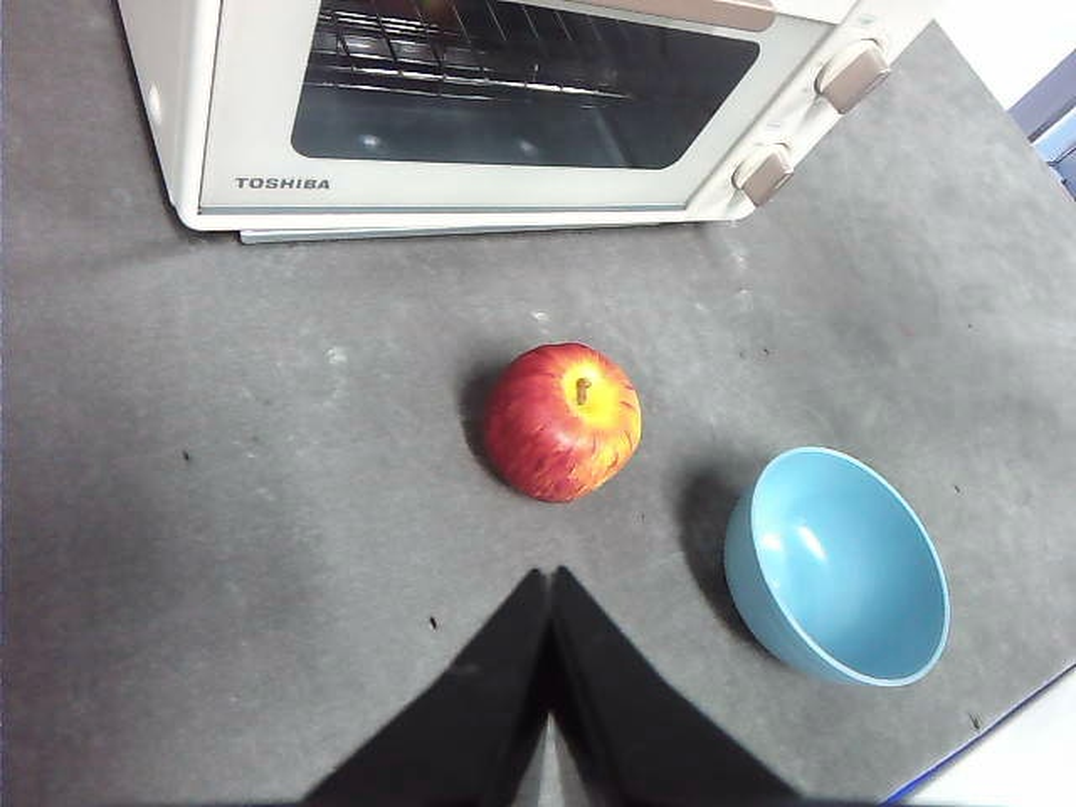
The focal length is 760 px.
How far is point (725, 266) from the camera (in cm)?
54.7
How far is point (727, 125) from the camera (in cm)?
43.2
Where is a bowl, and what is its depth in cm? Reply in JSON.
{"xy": [834, 575], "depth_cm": 42.8}
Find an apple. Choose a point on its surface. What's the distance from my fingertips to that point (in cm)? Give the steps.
Where the fingertips would meet: at (556, 587), depth ~ 12.3 cm
Apple: at (562, 424), depth ~ 34.3 cm
Ahead = object depth - fingertip depth = 34.3 - 12.3 = 22.0 cm
Right of the fingertips ~ 0.4 cm
Down from the fingertips ~ -2.1 cm
Total distance = sqrt(ahead**2 + right**2 + down**2) = sqrt(22.0**2 + 0.4**2 + (-2.1)**2) = 22.1 cm
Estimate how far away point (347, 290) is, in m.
0.40
